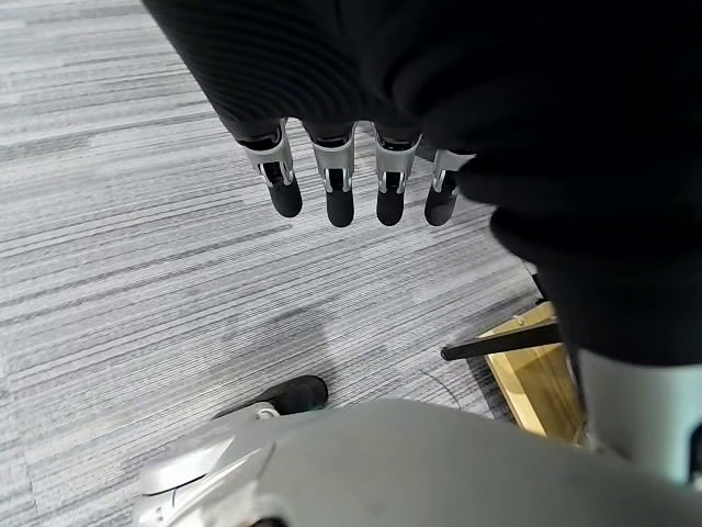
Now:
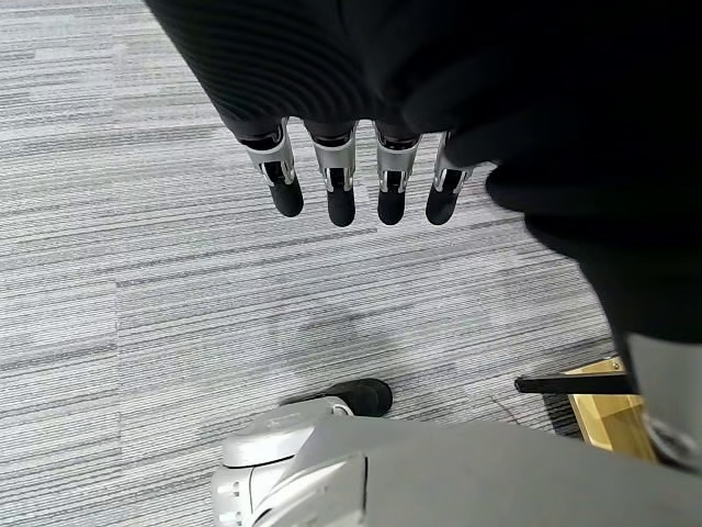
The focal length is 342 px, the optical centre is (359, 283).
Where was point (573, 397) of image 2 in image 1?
[488, 358]
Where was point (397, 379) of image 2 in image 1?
[331, 371]
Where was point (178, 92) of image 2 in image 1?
[42, 99]
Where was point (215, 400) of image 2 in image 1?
[136, 430]
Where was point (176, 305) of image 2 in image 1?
[72, 337]
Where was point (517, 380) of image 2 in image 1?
[442, 350]
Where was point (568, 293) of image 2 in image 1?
[479, 263]
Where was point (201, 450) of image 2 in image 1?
[128, 485]
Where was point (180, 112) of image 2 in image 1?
[47, 120]
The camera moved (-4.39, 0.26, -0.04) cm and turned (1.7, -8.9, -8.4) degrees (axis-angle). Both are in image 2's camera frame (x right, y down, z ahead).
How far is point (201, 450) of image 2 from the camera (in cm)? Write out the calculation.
Match in image 1: (128, 485)
Lens distortion: small
Corrected for the turn = (128, 485) rotated by (-1.7, 8.9, 8.4) degrees = (171, 450)
Shift in x = 171 - 201 = -30 px
Pixels from centre = 171 - 359 = -188 px
Depth = (focal length · move right - pixels from centre · move ahead) / shift = (342 · (-4.39) - (-188) · (-0.04)) / (-30) = (-1501.38 - 7.52) / (-30) = -1508.9 / (-30) = 50.3 cm
